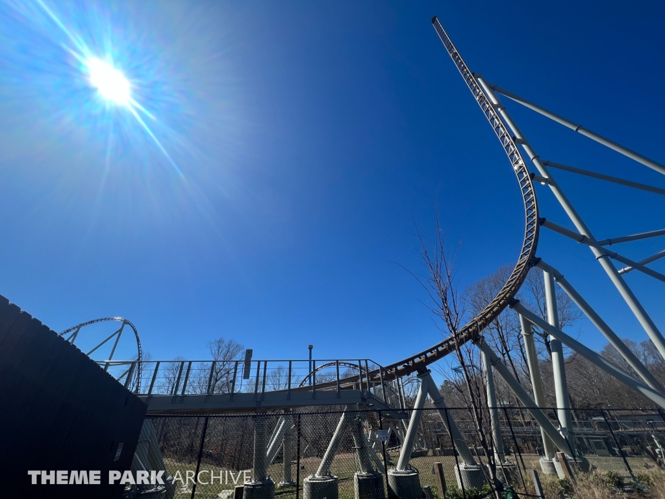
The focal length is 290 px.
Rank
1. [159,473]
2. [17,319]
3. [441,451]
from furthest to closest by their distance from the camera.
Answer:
[441,451] → [159,473] → [17,319]

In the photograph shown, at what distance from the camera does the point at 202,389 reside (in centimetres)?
1126

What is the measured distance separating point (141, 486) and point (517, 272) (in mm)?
16297

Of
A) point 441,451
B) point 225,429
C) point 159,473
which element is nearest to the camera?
point 159,473

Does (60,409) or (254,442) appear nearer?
(60,409)

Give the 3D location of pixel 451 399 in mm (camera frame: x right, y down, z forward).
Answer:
(15761, 19906, 38000)

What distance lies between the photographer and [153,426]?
8.57m

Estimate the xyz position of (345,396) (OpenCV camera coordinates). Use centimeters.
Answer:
(48, 561, 1091)

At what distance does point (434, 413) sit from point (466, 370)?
75.0ft

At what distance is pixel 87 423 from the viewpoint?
5.04 m

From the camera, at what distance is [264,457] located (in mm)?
9055

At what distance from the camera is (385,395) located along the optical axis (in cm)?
1210

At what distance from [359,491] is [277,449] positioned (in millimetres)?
6656

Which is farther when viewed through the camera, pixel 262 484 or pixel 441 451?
pixel 441 451

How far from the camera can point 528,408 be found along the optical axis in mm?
8797

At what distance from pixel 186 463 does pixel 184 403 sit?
23.9 ft

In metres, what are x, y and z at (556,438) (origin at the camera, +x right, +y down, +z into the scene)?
(8.37, 7.09, 10.70)

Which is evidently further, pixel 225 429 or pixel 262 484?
pixel 225 429

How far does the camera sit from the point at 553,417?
24.7 metres

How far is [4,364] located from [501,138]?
2164 cm

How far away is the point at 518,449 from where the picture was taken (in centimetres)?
789

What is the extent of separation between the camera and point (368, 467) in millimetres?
8938

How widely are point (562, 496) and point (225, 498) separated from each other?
32.2 ft
